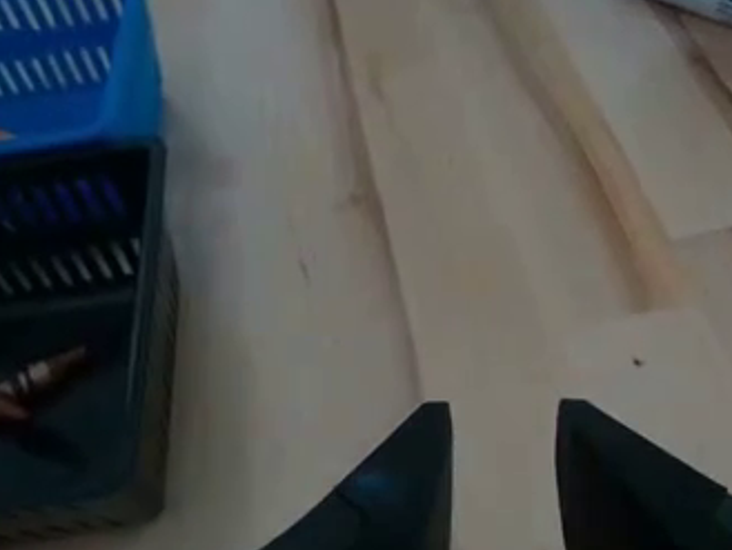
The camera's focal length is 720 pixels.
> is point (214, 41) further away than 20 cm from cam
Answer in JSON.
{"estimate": true}
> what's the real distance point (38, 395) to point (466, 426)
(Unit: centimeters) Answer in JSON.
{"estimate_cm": 13.1}
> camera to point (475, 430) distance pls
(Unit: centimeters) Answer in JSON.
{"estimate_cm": 20.6}
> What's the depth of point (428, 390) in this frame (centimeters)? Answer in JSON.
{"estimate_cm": 21.6}
